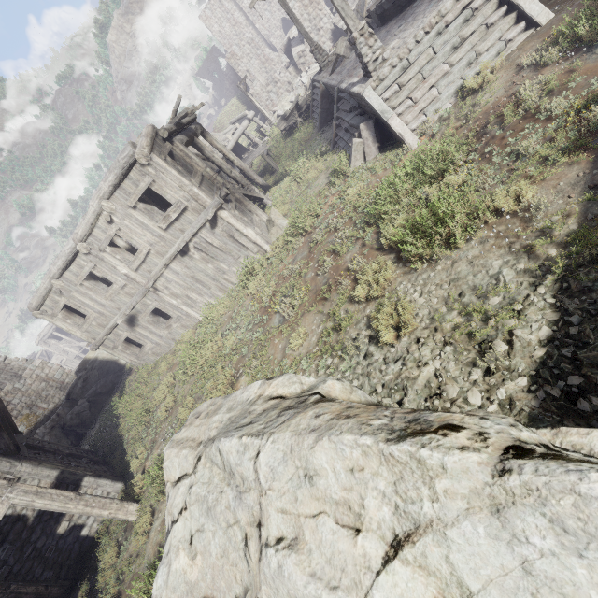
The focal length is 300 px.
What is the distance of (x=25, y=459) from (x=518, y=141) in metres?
14.5

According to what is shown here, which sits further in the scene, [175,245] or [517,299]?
[175,245]

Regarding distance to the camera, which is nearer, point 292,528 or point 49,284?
point 292,528

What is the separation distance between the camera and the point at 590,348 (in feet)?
10.7

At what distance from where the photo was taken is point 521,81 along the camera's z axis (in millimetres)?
6523

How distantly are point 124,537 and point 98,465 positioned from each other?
13.2 ft

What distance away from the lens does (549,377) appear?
337cm

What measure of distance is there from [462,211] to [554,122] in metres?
2.26

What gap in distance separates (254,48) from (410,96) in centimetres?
3760

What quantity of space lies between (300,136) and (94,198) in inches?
458

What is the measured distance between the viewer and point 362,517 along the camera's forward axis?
79.7 inches

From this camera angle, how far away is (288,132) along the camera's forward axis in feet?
76.7

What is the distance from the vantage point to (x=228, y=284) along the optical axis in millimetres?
12539

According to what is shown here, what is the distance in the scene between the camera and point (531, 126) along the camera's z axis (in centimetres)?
559

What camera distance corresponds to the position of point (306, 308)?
7.46 m

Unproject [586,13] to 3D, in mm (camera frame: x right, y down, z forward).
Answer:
(5803, -5765, 6039)

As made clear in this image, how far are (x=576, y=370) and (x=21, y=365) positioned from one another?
103ft

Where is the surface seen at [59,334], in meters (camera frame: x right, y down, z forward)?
(-37.00, 5.41, 46.16)

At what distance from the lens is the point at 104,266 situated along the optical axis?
1175 centimetres

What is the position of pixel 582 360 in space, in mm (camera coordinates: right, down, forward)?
(3086, 666, 3254)

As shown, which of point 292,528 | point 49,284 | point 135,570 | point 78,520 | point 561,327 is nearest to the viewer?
point 292,528

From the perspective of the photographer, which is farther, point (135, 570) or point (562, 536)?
point (135, 570)

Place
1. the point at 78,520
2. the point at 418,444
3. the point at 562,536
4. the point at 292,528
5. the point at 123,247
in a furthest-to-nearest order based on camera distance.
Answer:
the point at 123,247 → the point at 78,520 → the point at 292,528 → the point at 418,444 → the point at 562,536
